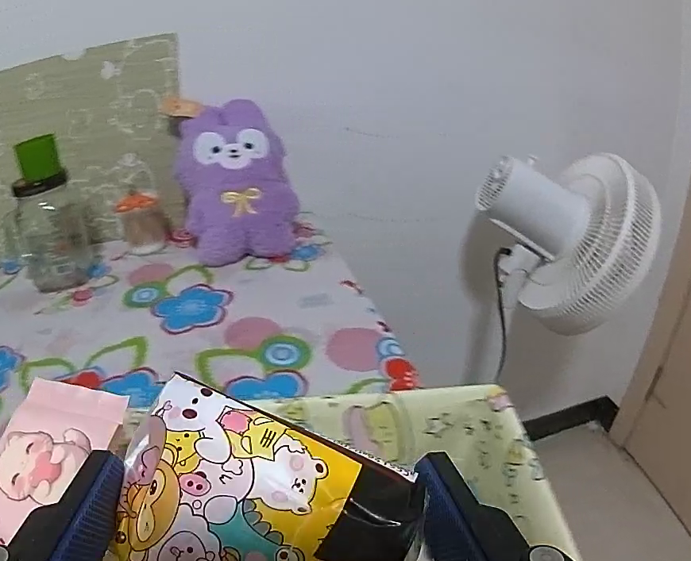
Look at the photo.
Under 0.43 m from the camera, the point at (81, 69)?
no
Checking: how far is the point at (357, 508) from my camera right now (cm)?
About 9.7 cm.
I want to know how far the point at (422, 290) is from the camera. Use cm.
About 87.0 cm.
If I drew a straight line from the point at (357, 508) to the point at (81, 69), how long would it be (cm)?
My estimate is 65.6 cm.
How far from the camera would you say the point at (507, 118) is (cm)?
That's 76.6 cm.
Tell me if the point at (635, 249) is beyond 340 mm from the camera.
yes
